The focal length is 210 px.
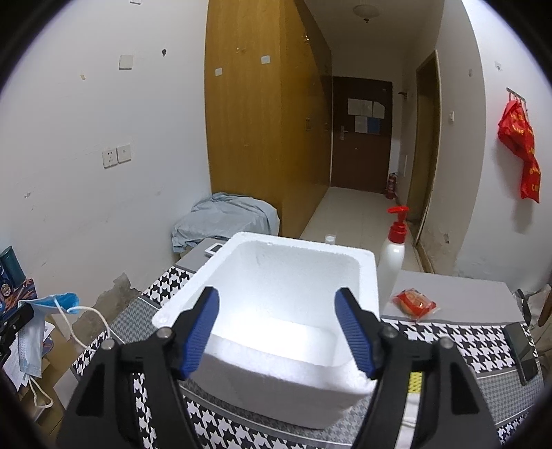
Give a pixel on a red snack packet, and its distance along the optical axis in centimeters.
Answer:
(414, 304), 31.8 centimeters

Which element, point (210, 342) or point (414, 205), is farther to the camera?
point (414, 205)

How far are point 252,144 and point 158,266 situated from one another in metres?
1.00

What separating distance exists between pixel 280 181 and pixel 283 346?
47.72 inches

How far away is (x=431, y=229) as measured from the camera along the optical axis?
1.53 meters

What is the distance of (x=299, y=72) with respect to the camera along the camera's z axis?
1.32 m

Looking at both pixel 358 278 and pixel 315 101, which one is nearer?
pixel 358 278

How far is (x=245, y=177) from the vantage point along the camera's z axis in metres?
1.45

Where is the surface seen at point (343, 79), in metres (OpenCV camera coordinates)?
(1.131, -2.628, 2.746)

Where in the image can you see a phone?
(521, 349)

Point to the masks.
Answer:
(65, 298)

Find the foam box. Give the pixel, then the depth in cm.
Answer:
(276, 380), 11.2 cm

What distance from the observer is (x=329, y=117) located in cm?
297.2

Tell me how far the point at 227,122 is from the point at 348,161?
2.69 meters

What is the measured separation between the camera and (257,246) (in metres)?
0.27

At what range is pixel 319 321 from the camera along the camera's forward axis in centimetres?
28.9

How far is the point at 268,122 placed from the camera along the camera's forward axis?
3.943ft

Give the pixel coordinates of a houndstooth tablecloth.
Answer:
[479,347]

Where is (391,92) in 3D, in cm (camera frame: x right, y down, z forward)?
(190.3, -236.7, 253.0)

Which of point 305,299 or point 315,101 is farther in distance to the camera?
point 315,101

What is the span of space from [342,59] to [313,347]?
13.248ft

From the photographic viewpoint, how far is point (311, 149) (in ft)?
6.66

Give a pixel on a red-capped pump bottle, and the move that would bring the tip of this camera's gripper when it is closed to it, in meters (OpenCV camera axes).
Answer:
[393, 255], offset (0.168, -0.007, 0.142)
